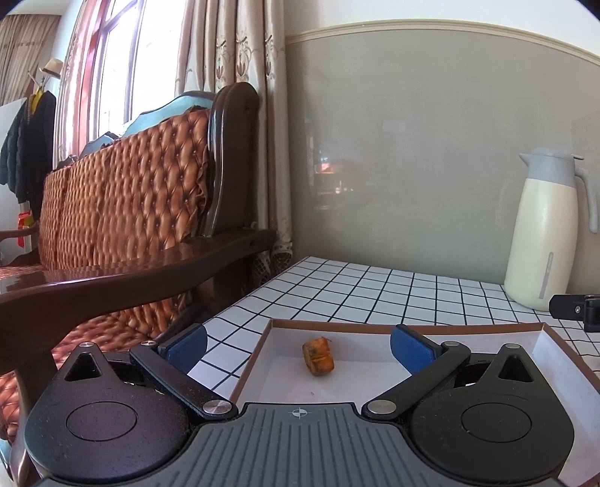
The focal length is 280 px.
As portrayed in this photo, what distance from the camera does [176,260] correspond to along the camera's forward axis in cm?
38.4

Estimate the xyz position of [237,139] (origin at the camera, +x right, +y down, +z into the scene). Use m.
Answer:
(-0.128, -0.248, 0.535)

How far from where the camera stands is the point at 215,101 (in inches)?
19.49

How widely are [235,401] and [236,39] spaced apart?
2.470 ft

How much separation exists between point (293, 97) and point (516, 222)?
547mm

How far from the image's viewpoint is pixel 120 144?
0.681 meters

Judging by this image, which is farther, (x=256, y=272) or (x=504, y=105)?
(x=256, y=272)

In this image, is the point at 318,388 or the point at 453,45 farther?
the point at 453,45

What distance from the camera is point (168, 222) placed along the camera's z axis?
53.9cm

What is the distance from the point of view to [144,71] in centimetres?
94.7

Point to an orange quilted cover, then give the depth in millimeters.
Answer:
[123, 195], 637 millimeters

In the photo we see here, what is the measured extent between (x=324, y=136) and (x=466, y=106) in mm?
323

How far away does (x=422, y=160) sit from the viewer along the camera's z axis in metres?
0.510

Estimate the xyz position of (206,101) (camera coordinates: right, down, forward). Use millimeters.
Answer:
(-219, -371, 561)

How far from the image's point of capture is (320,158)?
23.85 inches

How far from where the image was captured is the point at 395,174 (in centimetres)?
54.3

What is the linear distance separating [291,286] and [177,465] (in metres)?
0.436

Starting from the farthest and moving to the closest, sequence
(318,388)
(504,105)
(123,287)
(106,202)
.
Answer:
(106,202) → (504,105) → (123,287) → (318,388)
